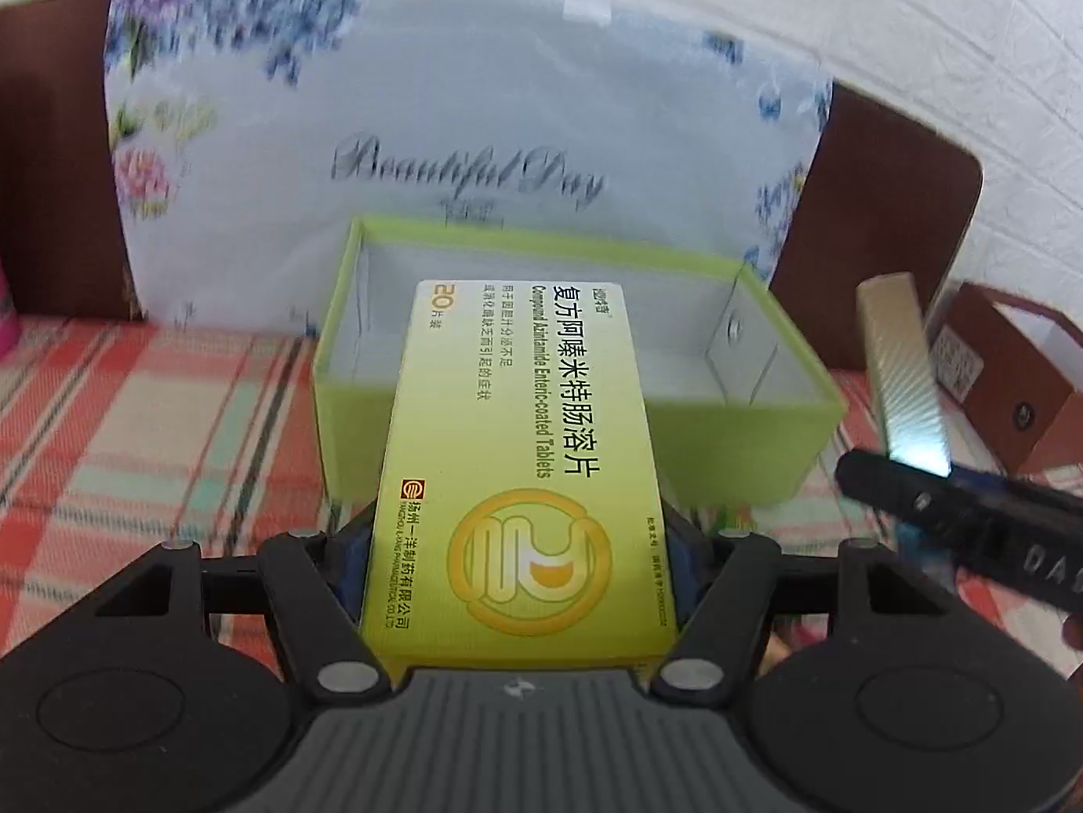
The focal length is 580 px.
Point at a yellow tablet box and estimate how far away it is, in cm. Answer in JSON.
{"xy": [519, 533], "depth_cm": 11.1}
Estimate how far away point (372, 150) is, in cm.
33.2
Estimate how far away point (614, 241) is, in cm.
38.8
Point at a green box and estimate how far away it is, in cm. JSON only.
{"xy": [763, 377], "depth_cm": 36.7}
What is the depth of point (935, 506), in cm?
13.9
